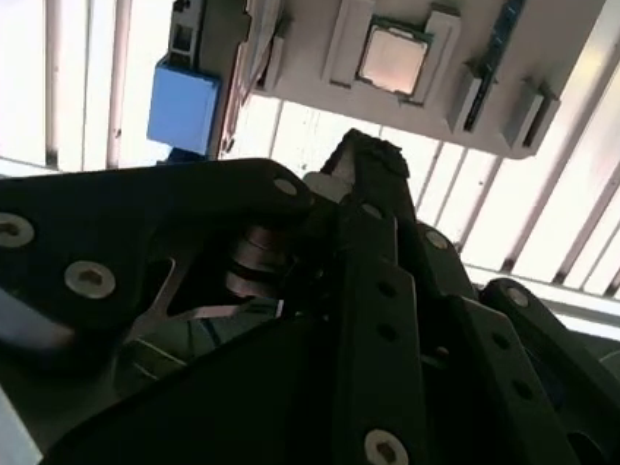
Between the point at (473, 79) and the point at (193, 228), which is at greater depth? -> The point at (473, 79) sits farther back.
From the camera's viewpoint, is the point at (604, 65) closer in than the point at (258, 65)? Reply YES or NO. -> NO
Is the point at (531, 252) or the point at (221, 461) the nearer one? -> The point at (221, 461), it seems.
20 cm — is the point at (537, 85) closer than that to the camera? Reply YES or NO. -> NO
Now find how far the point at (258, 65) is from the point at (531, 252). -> Best guess: 25.0 cm.
